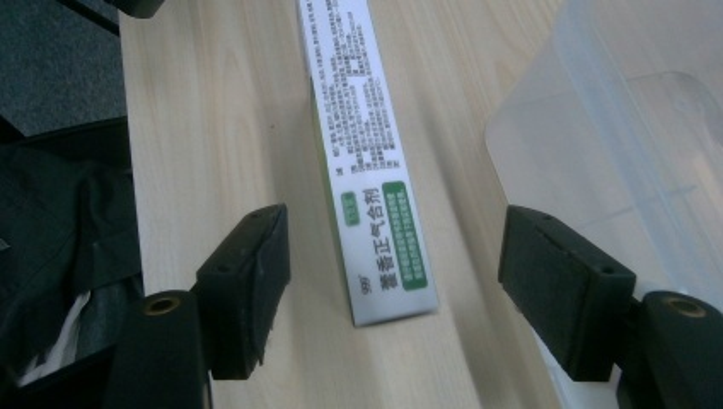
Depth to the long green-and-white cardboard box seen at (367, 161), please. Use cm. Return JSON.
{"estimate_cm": 12.3}
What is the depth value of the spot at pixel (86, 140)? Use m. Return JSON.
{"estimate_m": 0.335}
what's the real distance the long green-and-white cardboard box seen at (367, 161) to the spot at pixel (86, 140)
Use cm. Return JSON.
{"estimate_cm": 33.3}
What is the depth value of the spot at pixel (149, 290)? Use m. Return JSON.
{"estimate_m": 0.197}
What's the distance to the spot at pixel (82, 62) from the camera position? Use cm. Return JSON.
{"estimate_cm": 84.8}
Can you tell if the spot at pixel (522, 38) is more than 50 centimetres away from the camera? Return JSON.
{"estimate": false}
